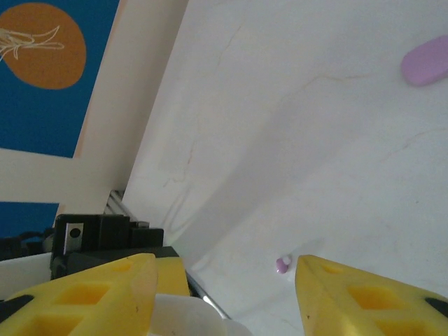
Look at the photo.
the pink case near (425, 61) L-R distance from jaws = Right by 0.220 m
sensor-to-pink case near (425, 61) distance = 0.298 m
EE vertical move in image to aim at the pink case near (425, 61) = Up
